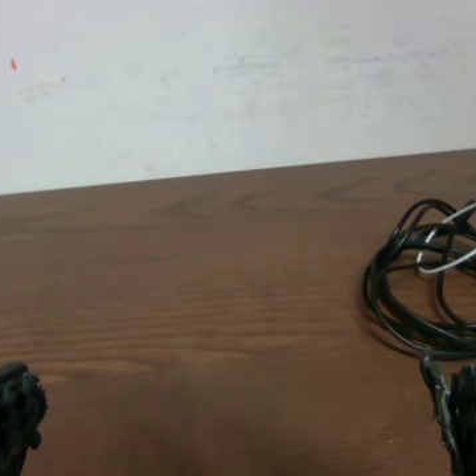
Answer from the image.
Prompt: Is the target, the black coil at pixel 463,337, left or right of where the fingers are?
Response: right

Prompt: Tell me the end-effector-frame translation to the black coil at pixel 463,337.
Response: 0.152 metres to the right; 0.123 metres down; 0.170 metres forward

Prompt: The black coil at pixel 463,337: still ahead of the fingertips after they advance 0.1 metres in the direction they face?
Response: Yes

